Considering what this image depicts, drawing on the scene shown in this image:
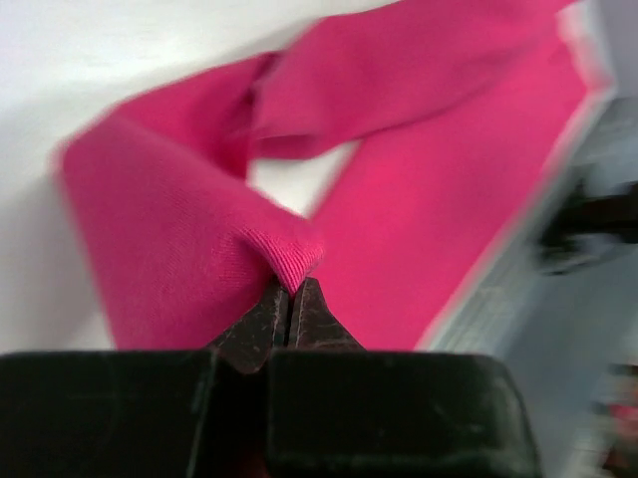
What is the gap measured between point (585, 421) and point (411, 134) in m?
0.748

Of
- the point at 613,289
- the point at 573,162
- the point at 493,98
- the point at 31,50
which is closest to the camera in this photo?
the point at 31,50

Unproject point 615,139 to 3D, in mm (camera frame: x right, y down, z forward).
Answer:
(617, -209, 785)

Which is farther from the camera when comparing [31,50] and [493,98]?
[493,98]

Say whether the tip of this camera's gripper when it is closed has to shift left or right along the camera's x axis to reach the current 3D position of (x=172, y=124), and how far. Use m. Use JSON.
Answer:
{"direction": "left", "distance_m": 0.094}

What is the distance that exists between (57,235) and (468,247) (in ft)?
1.516

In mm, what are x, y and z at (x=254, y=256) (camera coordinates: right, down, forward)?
(-19, 5, 132)

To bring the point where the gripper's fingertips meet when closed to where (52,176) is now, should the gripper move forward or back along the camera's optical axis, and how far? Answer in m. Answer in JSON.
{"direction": "forward", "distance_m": 0.109}

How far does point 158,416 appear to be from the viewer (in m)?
0.031

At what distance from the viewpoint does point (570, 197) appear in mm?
652

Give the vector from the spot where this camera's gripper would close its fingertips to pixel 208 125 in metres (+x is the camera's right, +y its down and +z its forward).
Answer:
(-0.073, -0.106, 0.148)

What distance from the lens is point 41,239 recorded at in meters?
0.258

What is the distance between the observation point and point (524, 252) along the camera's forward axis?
0.644m

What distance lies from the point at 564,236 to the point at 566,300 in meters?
0.152

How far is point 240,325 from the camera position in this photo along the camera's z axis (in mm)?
96

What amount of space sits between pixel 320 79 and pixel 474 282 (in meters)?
0.376

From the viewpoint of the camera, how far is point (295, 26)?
1.177 ft

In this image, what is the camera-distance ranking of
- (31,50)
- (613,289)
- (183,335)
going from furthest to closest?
(613,289) > (31,50) > (183,335)

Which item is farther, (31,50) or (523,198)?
(523,198)

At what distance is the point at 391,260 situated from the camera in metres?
0.446

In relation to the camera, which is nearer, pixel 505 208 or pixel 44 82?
pixel 44 82

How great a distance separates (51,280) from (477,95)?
0.495 metres

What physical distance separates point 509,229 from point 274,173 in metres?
0.414

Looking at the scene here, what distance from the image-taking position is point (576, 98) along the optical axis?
1.981 feet

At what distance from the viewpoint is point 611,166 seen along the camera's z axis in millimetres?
801

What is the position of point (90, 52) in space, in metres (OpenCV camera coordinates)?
(-0.152, -0.131, 0.265)

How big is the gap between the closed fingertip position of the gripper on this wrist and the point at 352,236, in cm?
26.8
